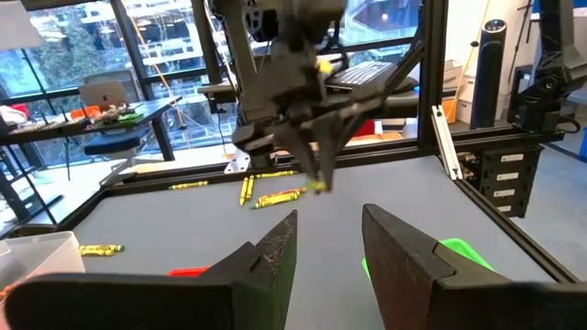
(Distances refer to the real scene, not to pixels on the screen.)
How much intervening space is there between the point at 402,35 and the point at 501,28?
1.690 meters

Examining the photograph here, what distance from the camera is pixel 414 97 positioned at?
2.717ft

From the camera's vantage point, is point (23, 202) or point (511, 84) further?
point (511, 84)

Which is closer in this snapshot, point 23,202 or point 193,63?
point 23,202

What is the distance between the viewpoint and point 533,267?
1.127ft

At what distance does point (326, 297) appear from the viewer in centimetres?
34.5

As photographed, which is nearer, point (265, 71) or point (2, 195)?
point (265, 71)

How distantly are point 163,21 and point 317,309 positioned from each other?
11.230 ft

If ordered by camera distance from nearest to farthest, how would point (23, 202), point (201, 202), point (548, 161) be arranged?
point (201, 202), point (548, 161), point (23, 202)

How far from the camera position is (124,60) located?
10.128 feet

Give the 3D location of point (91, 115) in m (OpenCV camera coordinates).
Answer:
(-1.376, -0.356, 1.971)

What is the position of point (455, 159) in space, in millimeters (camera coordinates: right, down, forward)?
(296, -17, 550)

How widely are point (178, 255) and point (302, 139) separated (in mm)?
275

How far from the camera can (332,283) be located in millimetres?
363

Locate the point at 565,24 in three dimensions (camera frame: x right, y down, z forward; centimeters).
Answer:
(50.3, -26.9, 55.1)

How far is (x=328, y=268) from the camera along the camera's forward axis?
385 millimetres

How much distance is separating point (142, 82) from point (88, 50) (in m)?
0.568

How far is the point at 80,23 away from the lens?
2.898 meters

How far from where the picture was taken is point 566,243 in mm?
1419

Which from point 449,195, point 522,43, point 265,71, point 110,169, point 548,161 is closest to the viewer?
point 265,71

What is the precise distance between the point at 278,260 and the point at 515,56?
353.7cm

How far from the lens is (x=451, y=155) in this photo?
21.78 inches

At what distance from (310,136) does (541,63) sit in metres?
0.565
